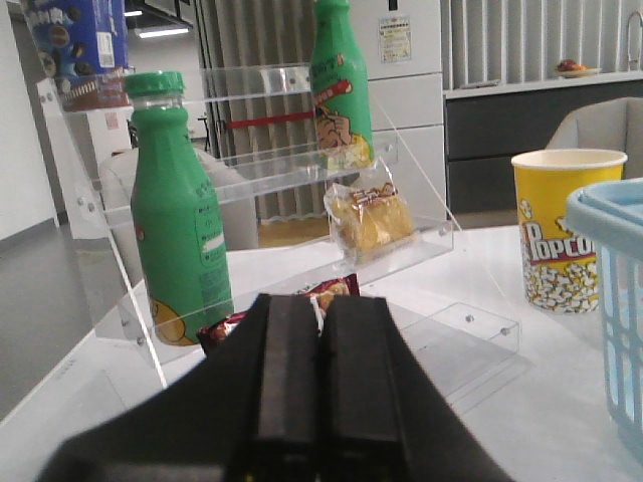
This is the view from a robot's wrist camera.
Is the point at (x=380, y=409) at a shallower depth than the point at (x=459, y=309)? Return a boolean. True
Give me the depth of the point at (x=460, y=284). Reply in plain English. I'd say 70.1 centimeters.
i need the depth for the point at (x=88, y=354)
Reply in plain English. Depth: 60.2 centimeters.
